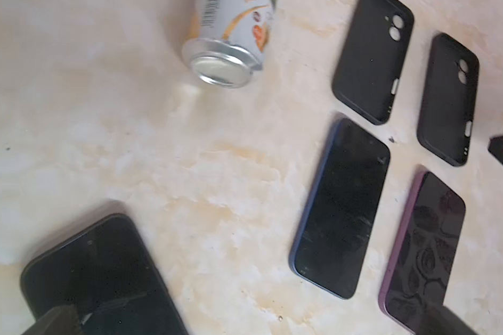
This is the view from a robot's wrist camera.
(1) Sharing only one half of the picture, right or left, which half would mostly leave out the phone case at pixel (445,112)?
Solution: left
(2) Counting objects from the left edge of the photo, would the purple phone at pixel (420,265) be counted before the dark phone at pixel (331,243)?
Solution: no
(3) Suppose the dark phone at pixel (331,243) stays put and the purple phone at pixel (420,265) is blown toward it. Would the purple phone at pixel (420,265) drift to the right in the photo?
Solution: no
